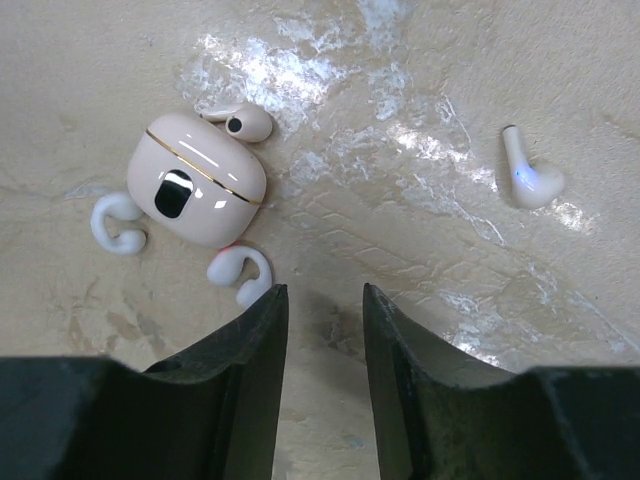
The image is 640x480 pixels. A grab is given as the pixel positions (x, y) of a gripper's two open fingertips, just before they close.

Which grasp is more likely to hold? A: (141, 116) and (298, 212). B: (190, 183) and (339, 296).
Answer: A

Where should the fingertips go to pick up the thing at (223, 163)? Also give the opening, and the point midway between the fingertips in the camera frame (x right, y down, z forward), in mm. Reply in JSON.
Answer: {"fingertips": [[205, 265], [228, 75]], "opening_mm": 79, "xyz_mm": [-46, -30, 163]}

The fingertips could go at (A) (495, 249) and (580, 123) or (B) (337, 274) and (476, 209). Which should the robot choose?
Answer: A

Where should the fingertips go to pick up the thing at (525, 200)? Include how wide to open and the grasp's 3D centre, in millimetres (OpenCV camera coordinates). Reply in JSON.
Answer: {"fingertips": [[452, 213], [608, 138]], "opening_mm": 60, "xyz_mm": [75, -26, 147]}

